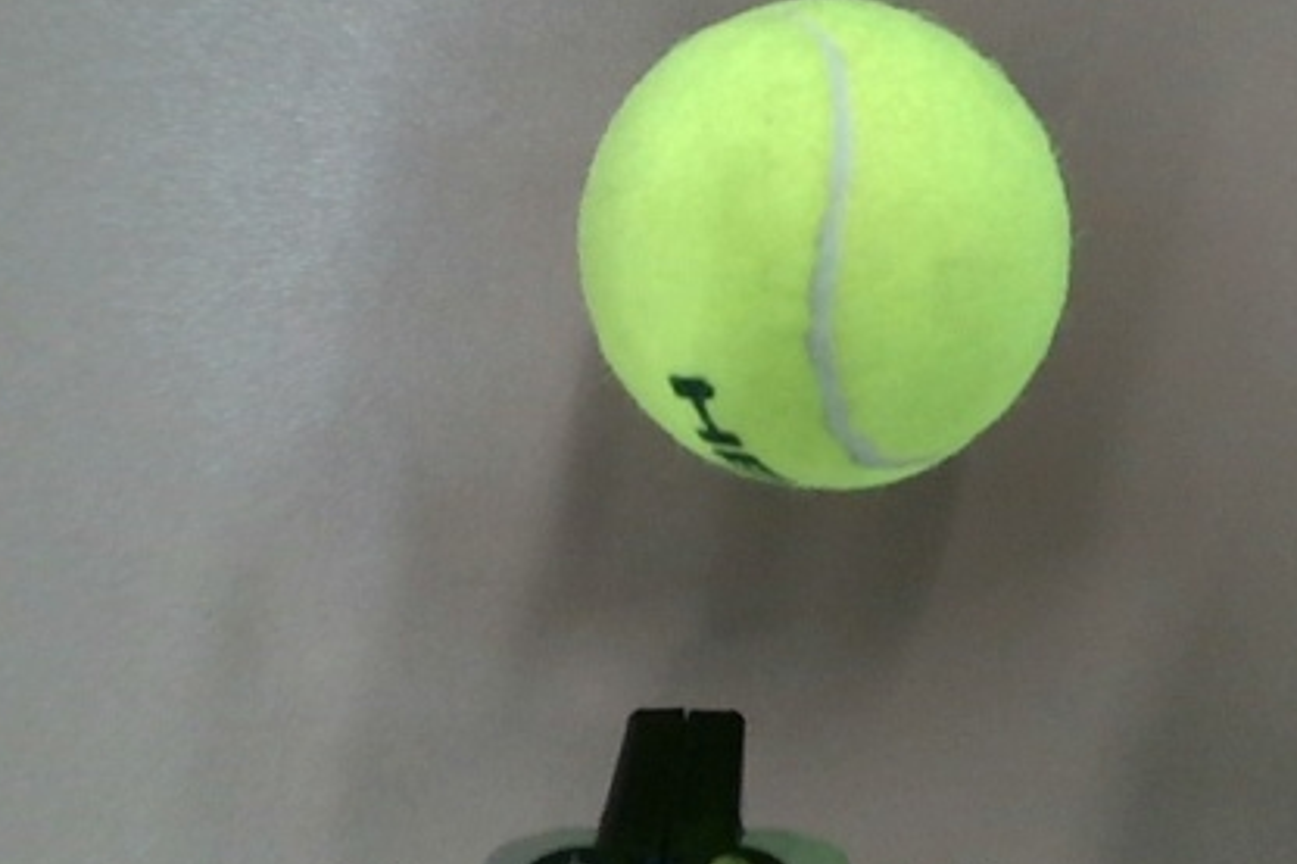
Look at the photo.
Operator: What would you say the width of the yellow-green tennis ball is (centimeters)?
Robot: 5.5
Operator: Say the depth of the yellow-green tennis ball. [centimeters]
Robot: 12.2
